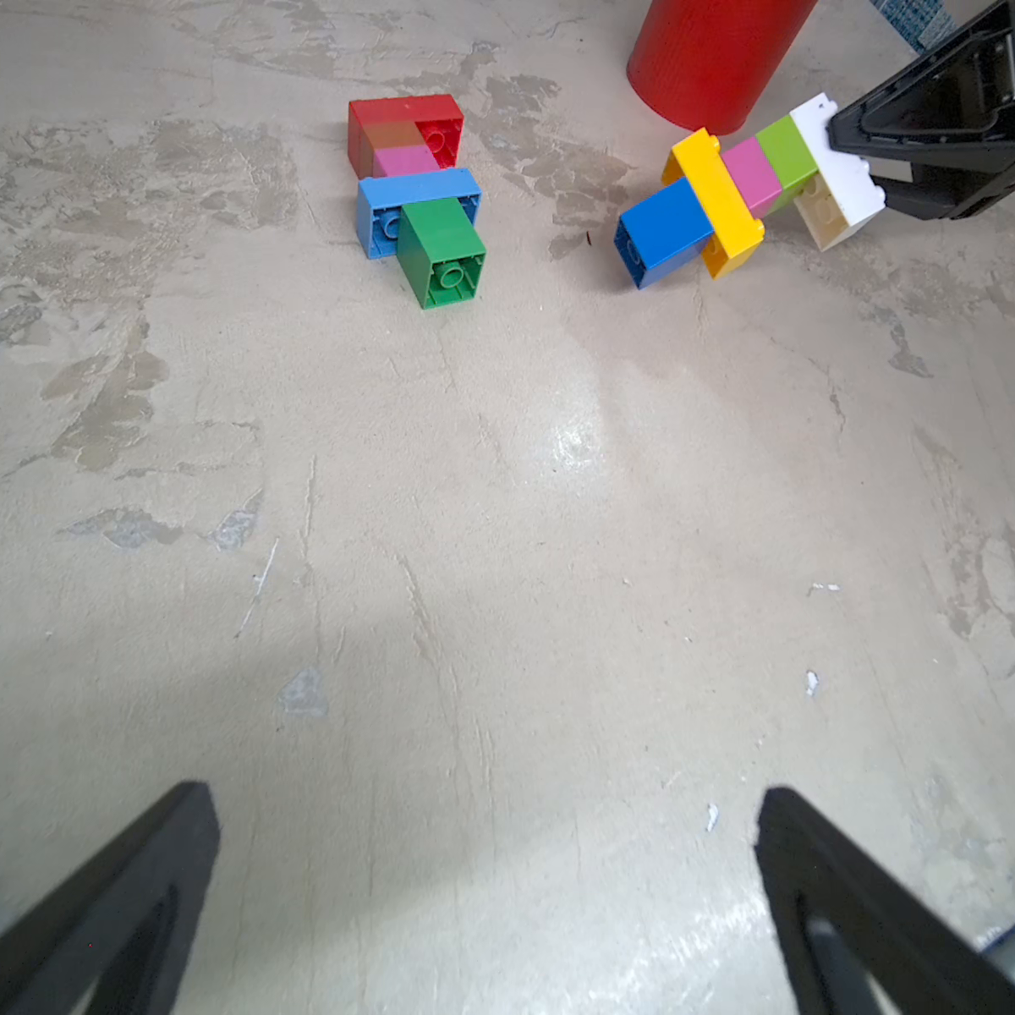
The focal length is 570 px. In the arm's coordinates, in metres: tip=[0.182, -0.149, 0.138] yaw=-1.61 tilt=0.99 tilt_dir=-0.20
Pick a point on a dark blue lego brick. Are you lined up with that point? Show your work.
Dark blue lego brick: at (662, 234)
Where the gripper would land, going straight down: (414, 818)
Error right in the picture ≈ 0.110 m
Error up in the picture ≈ 0.254 m
Picture right, in the arm's axes = (cos(yaw), sin(yaw)) = (cos(-1.61), sin(-1.61)) = (-0.039, -0.999)
Picture up, in the arm's axes = (-sin(yaw), cos(yaw)) = (0.999, -0.039)
Move = error right × picture right + error up × picture up = 0.110 × (-0.039, -0.999) + 0.254 × (0.999, -0.039) = (0.249, -0.120) m
New position = tip + move = (0.182, -0.149) + (0.249, -0.120) = (0.431, -0.269) m
Length of the move = √(0.249² + (-0.120)²) = 0.276 m
Lined up (within 0.02 m)? 0.276 ≥ 0.02, so no
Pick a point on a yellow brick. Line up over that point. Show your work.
Yellow brick: at (696, 156)
Where the gripper would land, going straight down: (414, 818)
Error right in the picture ≈ 0.124 m
Error up in the picture ≈ 0.287 m
Picture right, in the arm's axes = (cos(yaw), sin(yaw)) = (cos(-1.61), sin(-1.61)) = (-0.039, -0.999)
Picture up, in the arm's axes = (-sin(yaw), cos(yaw)) = (0.999, -0.039)
Move = error right × picture right + error up × picture up = 0.124 × (-0.039, -0.999) + 0.287 × (0.999, -0.039) = (0.282, -0.135) m
New position = tip + move = (0.182, -0.149) + (0.282, -0.135) = (0.464, -0.284) m
Length of the move = √(0.282² + (-0.135)²) = 0.313 m
Lined up to begin with (within 0.02 m)? 0.313 ≥ 0.02, so no
